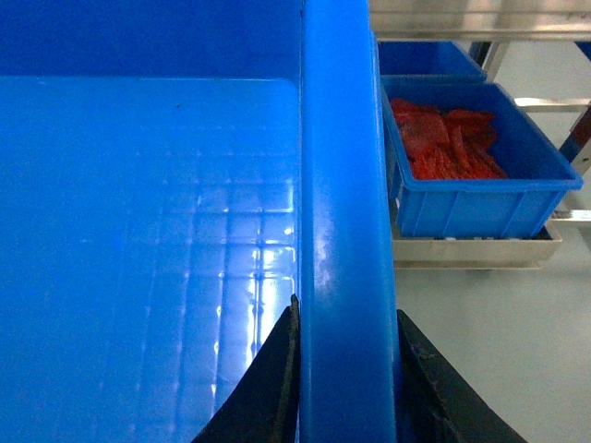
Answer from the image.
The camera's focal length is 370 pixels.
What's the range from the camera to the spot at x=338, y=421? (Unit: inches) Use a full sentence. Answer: Relative to the camera, the spot at x=338, y=421 sits at a depth of 2.6 in.
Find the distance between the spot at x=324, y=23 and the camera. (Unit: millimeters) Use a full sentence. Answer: From where the picture was taken, the spot at x=324, y=23 is about 91 mm away.
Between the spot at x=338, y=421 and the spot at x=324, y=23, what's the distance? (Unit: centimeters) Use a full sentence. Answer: The 3D distance between the spot at x=338, y=421 and the spot at x=324, y=23 comes to 8.9 cm.
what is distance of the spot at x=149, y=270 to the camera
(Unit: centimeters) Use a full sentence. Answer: The depth of the spot at x=149, y=270 is 23.1 cm.
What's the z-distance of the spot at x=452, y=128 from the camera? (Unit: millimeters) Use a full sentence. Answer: From the lens, the spot at x=452, y=128 is about 998 mm away.
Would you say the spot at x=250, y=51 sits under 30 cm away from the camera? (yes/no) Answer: Yes
